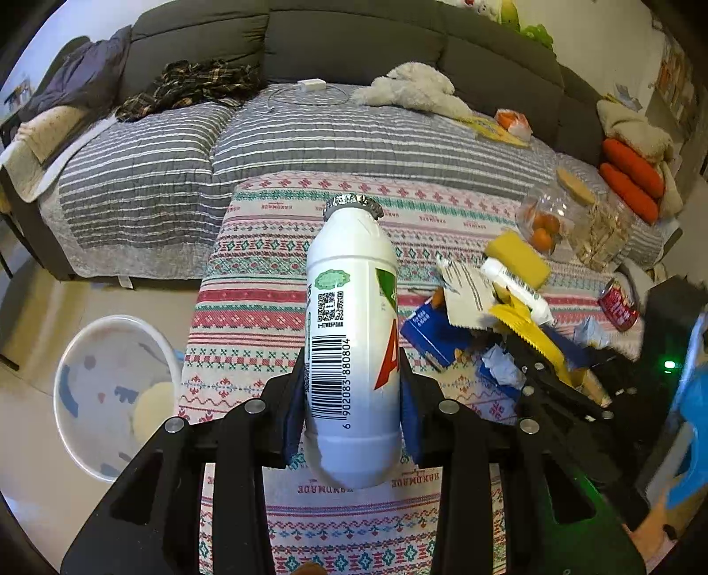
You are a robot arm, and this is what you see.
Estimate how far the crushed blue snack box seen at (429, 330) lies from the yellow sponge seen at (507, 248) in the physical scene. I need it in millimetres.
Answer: 180
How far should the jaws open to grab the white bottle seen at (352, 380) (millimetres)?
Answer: 33
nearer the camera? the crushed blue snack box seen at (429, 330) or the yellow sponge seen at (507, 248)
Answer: crushed blue snack box
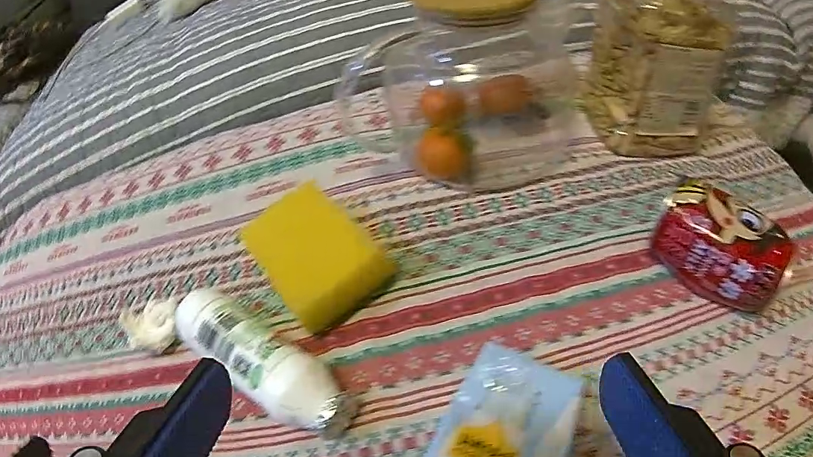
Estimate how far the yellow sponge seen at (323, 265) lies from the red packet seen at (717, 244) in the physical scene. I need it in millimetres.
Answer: 217
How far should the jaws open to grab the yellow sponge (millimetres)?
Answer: 59
